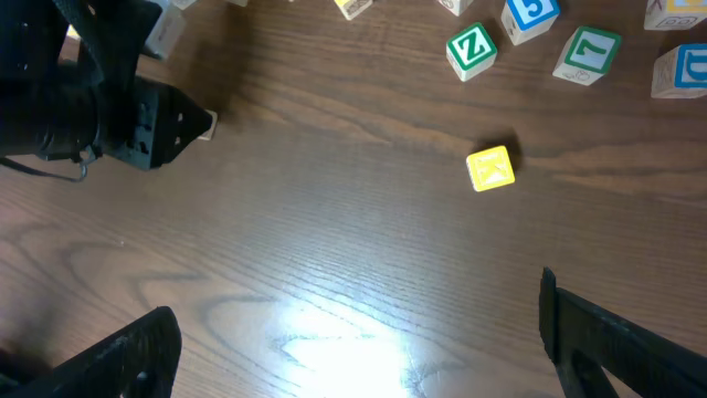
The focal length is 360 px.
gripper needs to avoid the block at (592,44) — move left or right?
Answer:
left
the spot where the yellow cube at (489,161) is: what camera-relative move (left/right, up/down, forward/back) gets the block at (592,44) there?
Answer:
left: 68 millimeters, down: 84 millimeters, forward: 23 millimeters
